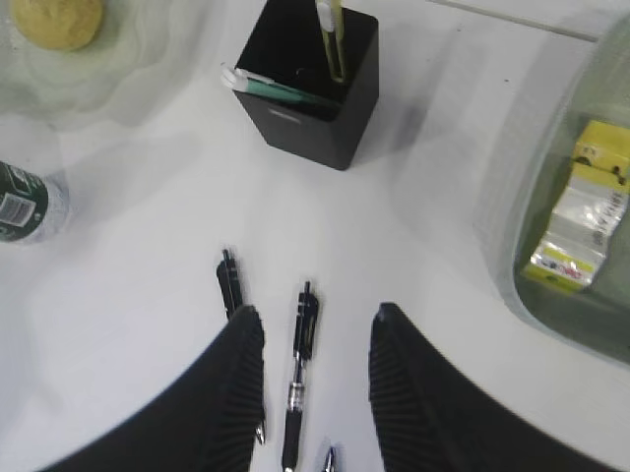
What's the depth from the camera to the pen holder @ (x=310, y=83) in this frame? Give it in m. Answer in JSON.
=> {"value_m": 0.398}
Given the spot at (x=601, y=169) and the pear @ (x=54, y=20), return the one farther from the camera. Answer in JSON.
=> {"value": "pear @ (x=54, y=20)"}
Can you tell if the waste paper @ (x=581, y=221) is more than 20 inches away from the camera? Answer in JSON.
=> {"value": false}
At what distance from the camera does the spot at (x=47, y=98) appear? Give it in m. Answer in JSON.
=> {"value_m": 0.444}
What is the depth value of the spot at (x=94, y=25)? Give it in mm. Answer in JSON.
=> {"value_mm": 432}
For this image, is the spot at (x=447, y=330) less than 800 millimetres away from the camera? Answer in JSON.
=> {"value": true}
